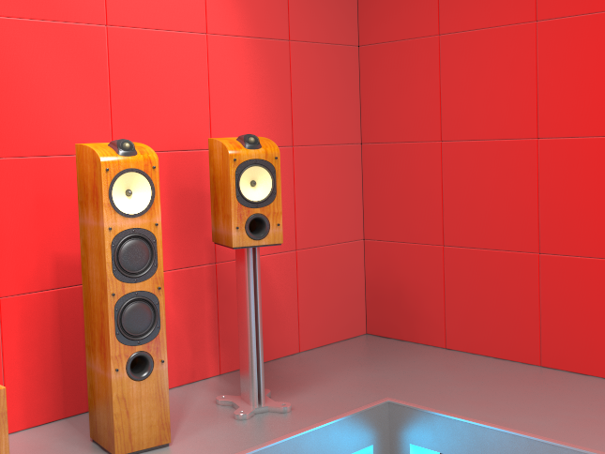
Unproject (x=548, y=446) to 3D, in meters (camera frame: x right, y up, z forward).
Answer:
(0.82, -0.73, 2.82)

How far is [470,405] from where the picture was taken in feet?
10.5

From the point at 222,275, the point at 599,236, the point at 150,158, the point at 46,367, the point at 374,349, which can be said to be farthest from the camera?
the point at 374,349

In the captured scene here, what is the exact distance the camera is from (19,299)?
3006mm

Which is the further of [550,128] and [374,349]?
[374,349]

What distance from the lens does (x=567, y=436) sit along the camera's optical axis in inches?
113

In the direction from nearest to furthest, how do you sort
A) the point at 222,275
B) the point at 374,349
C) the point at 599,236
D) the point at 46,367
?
the point at 46,367 < the point at 599,236 < the point at 222,275 < the point at 374,349

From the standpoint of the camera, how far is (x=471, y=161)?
385cm

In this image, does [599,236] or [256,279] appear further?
[599,236]

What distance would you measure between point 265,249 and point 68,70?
1.26 m

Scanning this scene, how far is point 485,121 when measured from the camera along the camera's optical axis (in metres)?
3.78

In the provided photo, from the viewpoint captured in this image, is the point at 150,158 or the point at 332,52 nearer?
the point at 150,158

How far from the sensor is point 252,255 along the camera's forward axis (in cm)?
313

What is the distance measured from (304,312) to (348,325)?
34 cm

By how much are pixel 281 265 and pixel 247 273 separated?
2.67ft

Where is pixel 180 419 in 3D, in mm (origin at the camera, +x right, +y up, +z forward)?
(-457, -721, 3125)

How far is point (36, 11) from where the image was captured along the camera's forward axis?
2.99m

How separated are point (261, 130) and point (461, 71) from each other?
3.17 ft

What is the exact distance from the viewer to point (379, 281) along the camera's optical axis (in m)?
4.32

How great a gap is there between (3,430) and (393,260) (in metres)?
2.34

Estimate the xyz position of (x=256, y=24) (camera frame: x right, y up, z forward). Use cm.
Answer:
(-21, 92, 375)

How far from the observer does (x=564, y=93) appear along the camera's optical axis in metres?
3.50

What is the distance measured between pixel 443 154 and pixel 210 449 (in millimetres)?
1862
